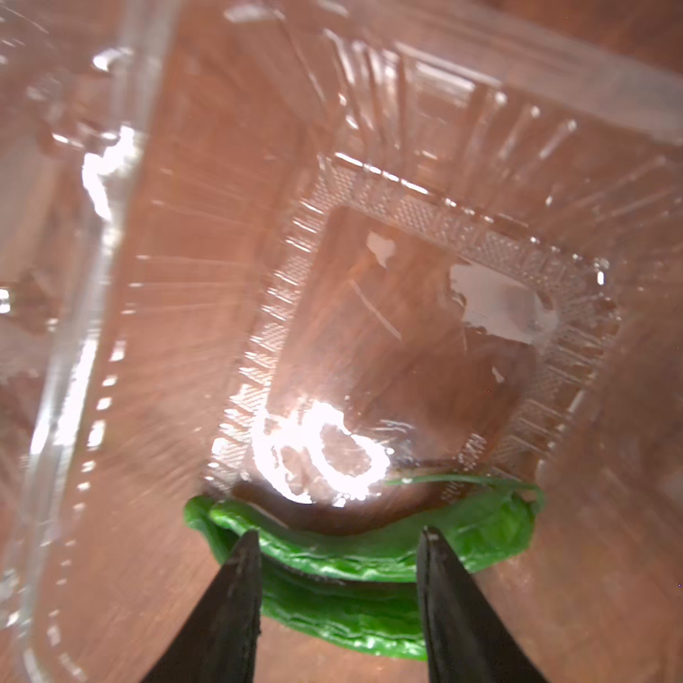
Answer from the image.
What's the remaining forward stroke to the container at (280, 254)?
Around 0.057 m

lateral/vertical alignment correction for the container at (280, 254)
0.023 m to the left and 0.056 m up

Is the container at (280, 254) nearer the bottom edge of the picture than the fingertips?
No

